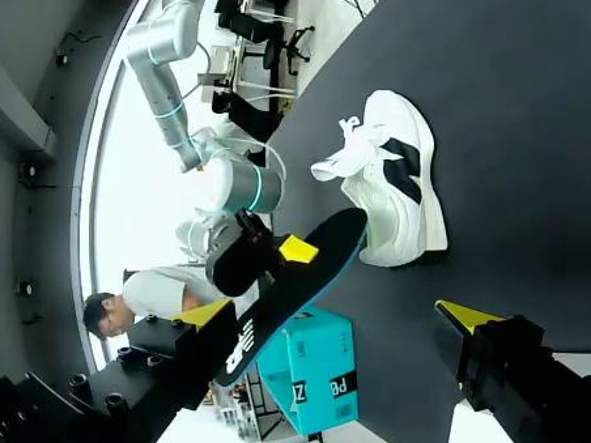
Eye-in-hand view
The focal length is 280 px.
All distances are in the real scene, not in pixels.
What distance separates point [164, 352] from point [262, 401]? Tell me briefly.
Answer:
Somewhere around 402.2 cm.
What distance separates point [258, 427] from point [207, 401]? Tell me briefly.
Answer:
Somewhere around 75.3 cm.
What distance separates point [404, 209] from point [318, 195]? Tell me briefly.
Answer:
Somewhere around 42.6 cm.
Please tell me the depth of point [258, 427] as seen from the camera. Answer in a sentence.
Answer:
The depth is 266.3 cm.
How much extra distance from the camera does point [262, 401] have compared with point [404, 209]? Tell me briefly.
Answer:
Estimated 288.2 cm.
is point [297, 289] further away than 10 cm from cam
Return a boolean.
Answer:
True
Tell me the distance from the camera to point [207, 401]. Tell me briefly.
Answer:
Somewhere near 293.7 cm.
